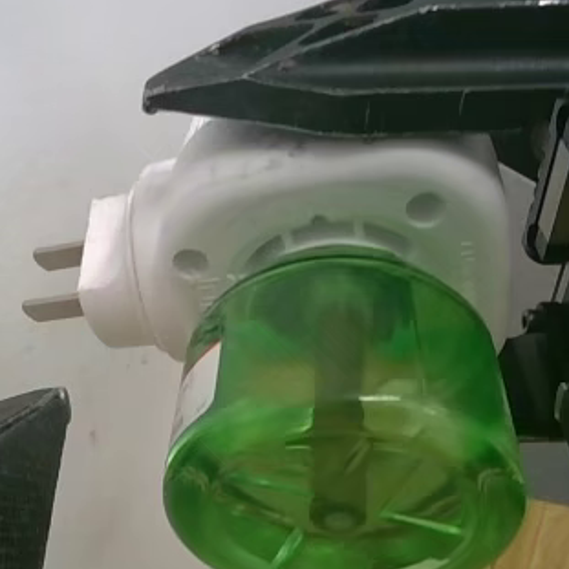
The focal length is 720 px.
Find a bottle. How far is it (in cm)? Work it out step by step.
Location: (339, 460)
Opposite edges: (174, 425), (511, 425)
Span in pixels = 511 - 174 = 337 px
Real span ≈ 4.3 cm
Distance = focal length × real span / span in pixels = 720 × 4.3 / 337 = 9.2 cm
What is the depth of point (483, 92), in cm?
9.1
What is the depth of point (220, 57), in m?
0.100
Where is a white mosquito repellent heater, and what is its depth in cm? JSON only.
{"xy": [293, 205], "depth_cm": 9.9}
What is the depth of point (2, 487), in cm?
7.6
